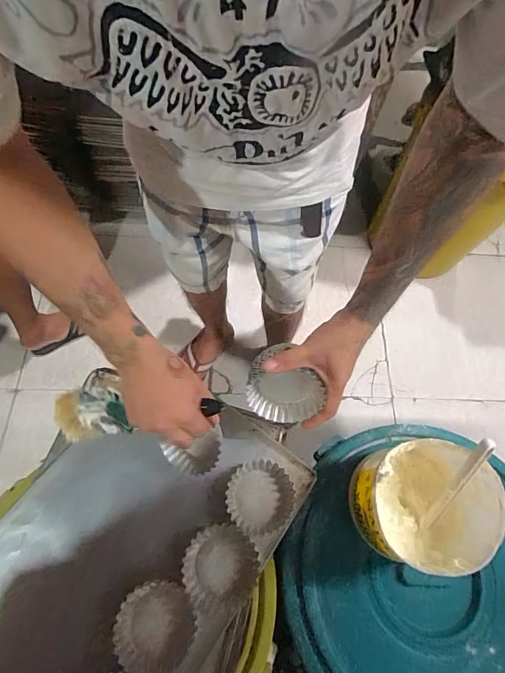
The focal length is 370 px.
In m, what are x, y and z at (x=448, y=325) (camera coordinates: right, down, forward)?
(0.704, -0.039, 1.330)

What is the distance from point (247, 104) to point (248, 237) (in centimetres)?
37.2

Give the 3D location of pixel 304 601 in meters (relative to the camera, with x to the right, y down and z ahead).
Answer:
(0.074, 0.380, 0.531)

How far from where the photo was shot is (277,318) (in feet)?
3.133

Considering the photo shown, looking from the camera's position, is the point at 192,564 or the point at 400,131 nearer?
the point at 192,564

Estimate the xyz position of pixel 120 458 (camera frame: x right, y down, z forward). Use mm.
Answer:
(-200, 185, 563)

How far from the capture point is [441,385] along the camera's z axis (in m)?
1.200

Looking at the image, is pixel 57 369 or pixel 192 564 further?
pixel 57 369

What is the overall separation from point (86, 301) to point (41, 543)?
0.360m

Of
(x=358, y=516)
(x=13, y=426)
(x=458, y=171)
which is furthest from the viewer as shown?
(x=13, y=426)

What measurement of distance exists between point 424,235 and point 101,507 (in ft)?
1.800

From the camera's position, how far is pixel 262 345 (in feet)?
4.123

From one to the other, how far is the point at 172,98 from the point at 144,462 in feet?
1.573

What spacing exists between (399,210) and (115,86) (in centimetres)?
28.9

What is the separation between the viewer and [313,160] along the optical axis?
541mm

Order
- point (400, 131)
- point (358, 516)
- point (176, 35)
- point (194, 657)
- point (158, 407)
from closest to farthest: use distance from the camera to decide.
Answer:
point (176, 35), point (158, 407), point (194, 657), point (358, 516), point (400, 131)

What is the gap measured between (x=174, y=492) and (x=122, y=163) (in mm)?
978

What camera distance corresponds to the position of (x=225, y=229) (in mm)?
670

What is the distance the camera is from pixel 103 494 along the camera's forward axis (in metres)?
0.542

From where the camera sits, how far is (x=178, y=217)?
60.3cm

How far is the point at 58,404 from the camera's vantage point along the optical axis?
47.0cm

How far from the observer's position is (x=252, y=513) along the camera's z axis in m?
0.531
